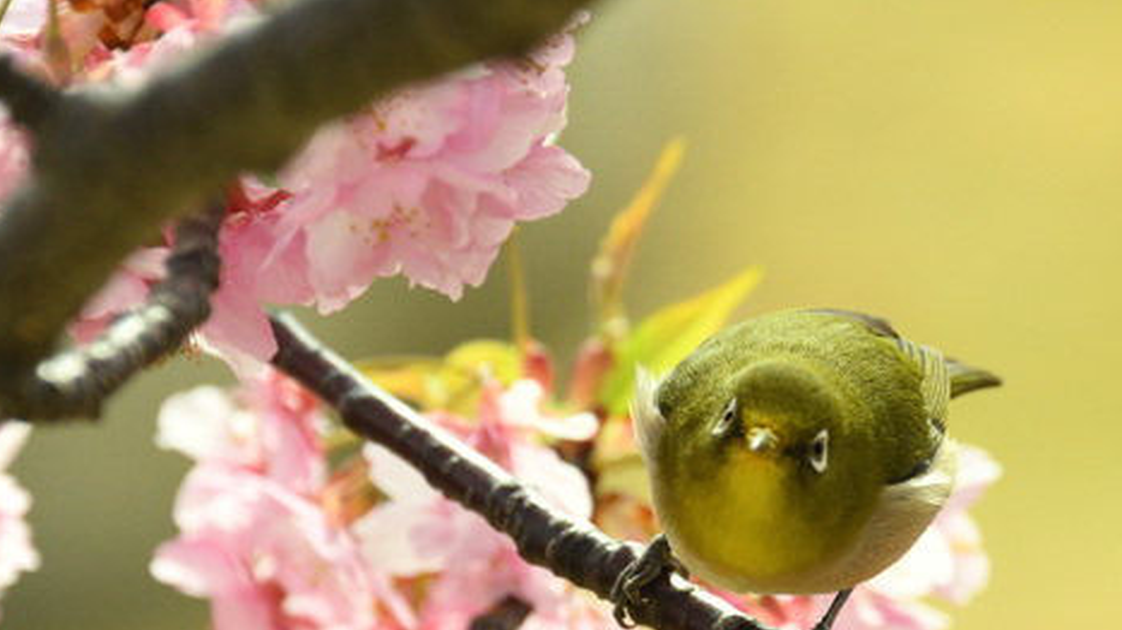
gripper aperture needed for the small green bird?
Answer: My estimate is 4.8 cm.
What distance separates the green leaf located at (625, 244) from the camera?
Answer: That's 50.2 cm.
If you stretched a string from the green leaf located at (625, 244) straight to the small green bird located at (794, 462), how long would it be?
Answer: Around 6.7 cm.
